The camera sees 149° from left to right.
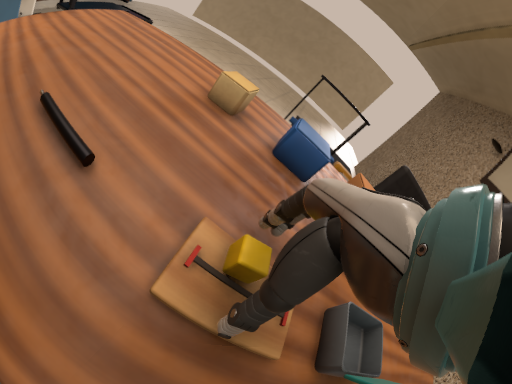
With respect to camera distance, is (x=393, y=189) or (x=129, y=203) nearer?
(x=129, y=203)

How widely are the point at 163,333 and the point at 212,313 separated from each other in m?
0.043

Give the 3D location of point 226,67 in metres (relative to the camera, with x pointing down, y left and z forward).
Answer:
(-2.256, 0.535, 3.058)

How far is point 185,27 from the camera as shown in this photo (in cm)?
367.8

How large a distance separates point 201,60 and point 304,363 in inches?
26.78

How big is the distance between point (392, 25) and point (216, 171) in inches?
185.25

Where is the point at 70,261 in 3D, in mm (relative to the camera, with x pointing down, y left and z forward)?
(51, 136, 92)

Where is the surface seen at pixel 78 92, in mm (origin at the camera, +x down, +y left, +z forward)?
(-133, 238, 163)

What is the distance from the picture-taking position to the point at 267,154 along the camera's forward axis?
35.4 centimetres

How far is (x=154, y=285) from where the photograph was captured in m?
0.119

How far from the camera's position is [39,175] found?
0.098 meters

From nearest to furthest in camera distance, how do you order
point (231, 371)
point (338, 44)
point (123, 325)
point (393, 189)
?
point (123, 325), point (231, 371), point (393, 189), point (338, 44)

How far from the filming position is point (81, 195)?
0.403 ft

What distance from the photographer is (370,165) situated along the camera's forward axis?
3744 mm

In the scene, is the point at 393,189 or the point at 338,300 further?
the point at 393,189

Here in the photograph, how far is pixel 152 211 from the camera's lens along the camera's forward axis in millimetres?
163

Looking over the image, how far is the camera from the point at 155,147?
0.205 meters

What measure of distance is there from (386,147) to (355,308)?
4478mm

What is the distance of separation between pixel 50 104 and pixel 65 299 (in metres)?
0.198

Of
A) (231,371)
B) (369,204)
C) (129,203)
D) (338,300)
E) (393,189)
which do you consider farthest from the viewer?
(393,189)

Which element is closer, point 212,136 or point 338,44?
point 212,136

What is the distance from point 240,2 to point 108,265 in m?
9.370

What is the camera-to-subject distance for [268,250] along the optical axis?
0.541 ft
